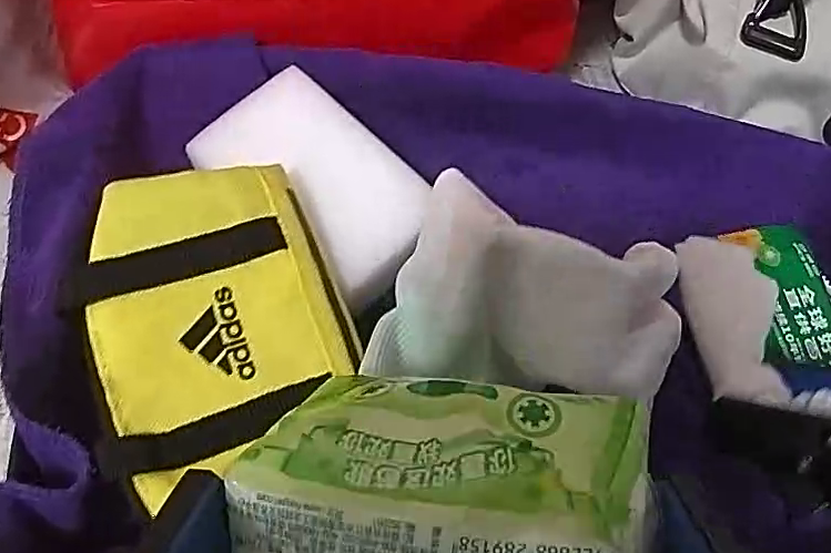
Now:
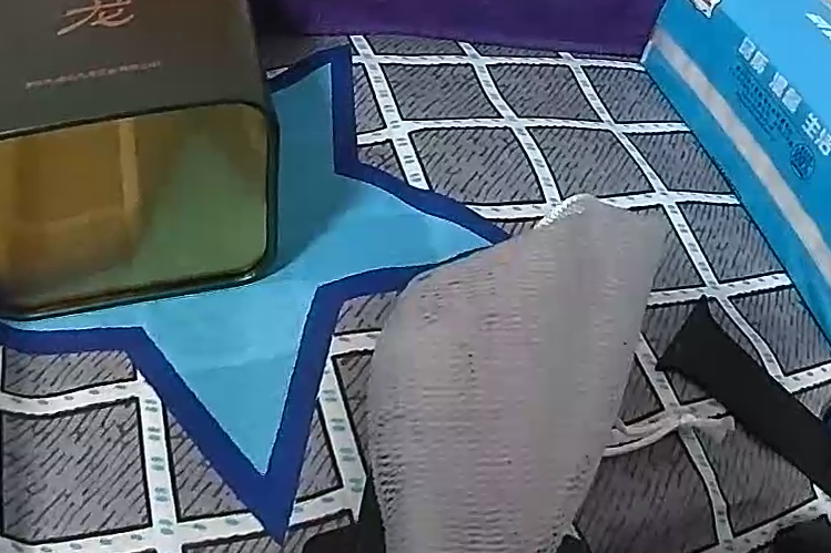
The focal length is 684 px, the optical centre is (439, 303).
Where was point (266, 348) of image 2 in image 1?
out of view
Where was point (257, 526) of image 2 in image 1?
out of view
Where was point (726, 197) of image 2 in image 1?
out of view
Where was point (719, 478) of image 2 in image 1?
out of view
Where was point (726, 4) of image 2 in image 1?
out of view
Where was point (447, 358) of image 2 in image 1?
out of view
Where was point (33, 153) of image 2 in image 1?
out of view
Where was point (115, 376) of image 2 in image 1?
out of view
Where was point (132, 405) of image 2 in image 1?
out of view
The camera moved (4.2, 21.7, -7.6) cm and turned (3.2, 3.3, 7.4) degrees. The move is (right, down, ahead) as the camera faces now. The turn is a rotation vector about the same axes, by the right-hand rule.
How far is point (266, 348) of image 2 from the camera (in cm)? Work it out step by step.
In image 1: out of view, so can't triangulate
Depth by eye ≈ 16.5 cm
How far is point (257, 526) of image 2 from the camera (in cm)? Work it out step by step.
In image 1: out of view, so can't triangulate
Depth by eye ≈ 13.7 cm
